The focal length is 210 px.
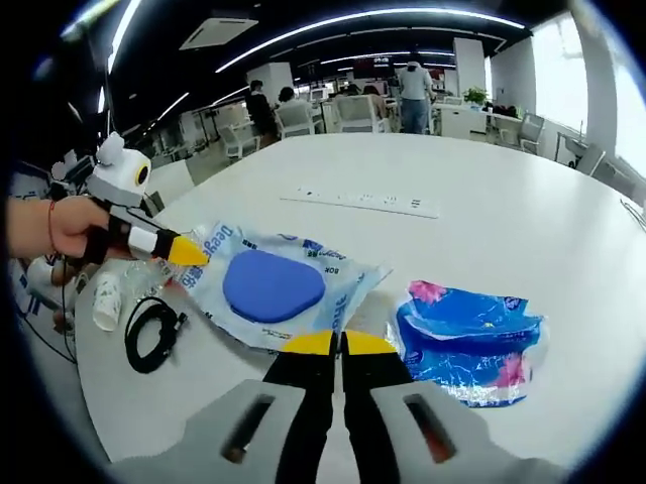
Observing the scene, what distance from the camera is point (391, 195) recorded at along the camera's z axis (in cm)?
35.9

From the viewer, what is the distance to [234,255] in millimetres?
227

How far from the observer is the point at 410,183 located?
1.271 feet

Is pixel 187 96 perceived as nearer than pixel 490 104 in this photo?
No

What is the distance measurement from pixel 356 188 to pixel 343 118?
7.821 feet

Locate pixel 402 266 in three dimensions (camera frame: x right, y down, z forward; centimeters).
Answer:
(7.6, 3.6, 22.7)

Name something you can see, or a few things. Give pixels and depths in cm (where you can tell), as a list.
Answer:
- white table [524,232]
- small white cup [106,297]
- white power strip [363,202]: 35.1 cm
- coiled black cable [150,333]

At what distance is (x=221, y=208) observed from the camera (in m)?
0.430

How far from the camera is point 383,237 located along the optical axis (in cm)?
27.1

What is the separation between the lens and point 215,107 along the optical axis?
4.261 metres

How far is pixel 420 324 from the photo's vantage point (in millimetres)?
136

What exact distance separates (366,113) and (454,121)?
1223 mm

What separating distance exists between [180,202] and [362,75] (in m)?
3.156

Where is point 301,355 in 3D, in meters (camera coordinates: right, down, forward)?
(-0.014, 0.050, 0.078)

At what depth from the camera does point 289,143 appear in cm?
87.0

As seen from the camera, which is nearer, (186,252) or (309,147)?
(186,252)

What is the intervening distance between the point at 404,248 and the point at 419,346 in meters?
0.134
